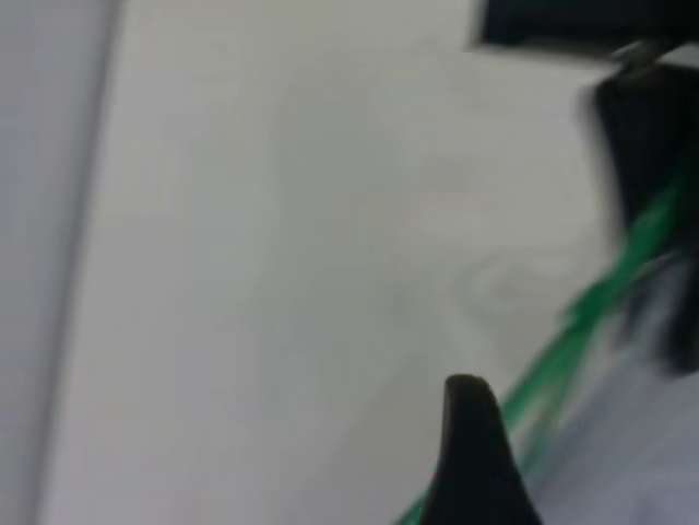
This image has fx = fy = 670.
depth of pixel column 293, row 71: 53 centimeters
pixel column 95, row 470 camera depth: 42 centimeters
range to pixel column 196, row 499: 39 centimeters
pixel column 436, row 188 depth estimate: 44 centimeters
